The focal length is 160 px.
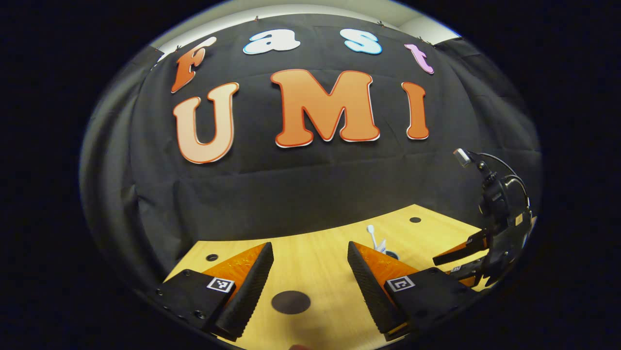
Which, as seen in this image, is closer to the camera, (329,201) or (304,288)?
(304,288)

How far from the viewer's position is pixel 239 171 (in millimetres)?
514

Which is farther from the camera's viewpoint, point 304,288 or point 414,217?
point 414,217

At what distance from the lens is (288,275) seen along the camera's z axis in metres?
0.381

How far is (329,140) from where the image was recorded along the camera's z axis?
0.524 metres

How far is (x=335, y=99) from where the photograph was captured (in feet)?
1.562

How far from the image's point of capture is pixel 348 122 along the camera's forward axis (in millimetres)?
509

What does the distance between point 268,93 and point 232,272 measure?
560mm

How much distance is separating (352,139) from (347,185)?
0.663 ft

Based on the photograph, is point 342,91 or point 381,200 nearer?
point 342,91

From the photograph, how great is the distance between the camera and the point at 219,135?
0.466m

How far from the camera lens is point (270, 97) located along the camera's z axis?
1.501 feet

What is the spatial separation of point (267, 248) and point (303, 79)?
561mm

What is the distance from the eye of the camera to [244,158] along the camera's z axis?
50.6cm

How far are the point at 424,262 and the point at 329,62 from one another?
2.829ft

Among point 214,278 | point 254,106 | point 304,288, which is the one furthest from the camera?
point 254,106

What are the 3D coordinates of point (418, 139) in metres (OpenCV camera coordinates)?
(0.516, -0.209, 0.588)

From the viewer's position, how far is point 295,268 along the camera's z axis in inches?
16.25

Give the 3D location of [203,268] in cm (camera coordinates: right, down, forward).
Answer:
(-39.5, 37.7, 37.5)

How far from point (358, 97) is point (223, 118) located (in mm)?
493

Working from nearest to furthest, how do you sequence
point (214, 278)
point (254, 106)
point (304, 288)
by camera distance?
1. point (214, 278)
2. point (304, 288)
3. point (254, 106)

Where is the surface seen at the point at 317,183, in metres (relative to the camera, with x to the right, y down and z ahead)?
(0.028, 0.021, 0.571)

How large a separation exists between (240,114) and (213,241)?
63.1cm
